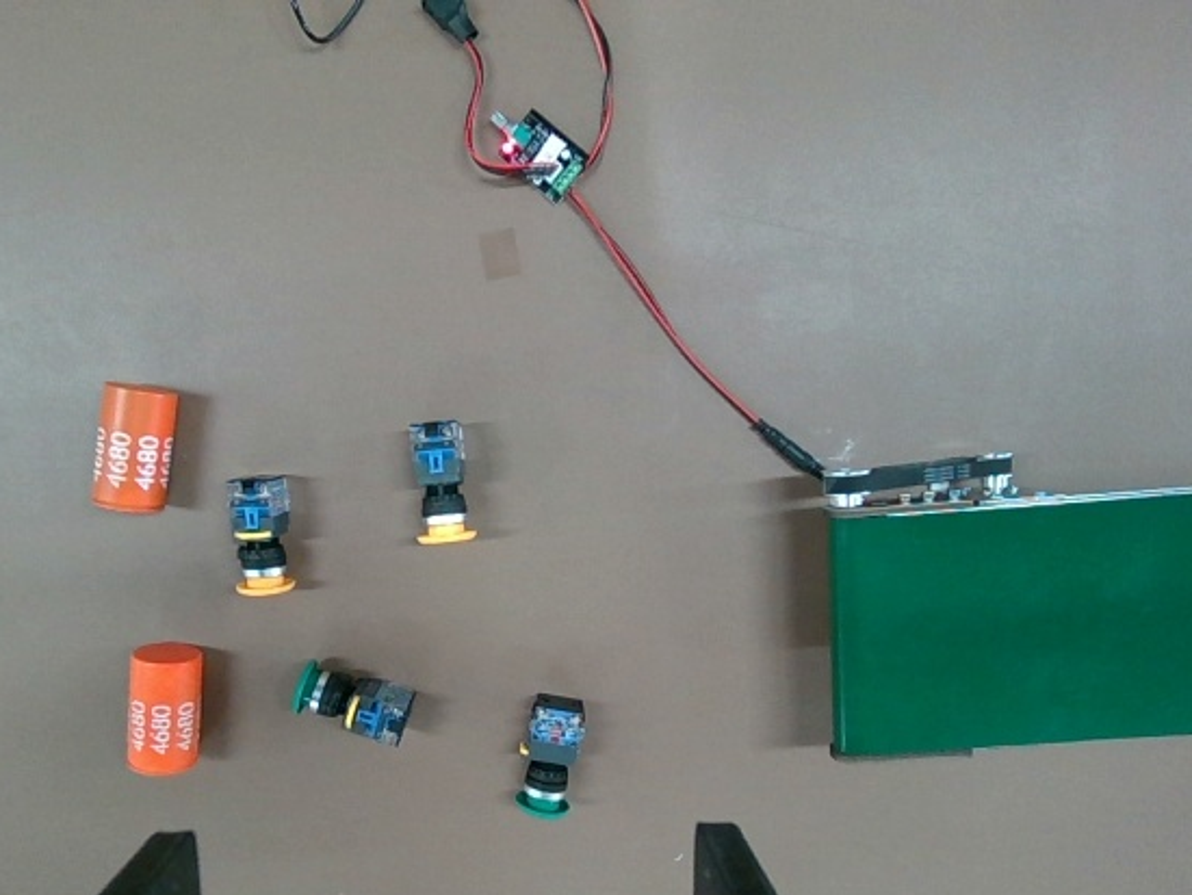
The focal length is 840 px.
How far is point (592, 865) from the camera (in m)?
0.608
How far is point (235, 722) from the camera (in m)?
0.605
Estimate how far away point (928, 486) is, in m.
0.499
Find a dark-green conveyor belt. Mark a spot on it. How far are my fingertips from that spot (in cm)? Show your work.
Where the fingertips would meet: pixel (452, 847), depth: about 16.4 cm
Dark-green conveyor belt: pixel (1008, 620), depth: about 49.5 cm
Forward = object depth - fingertip depth = 49.5 - 16.4 = 33.1 cm
Right of the fingertips: about 30.9 cm
Down from the fingertips: about -0.8 cm
Total distance = sqrt(forward^2 + right^2 + down^2) = sqrt(33.1^2 + 30.9^2 + (-0.8)^2) = 45.3 cm
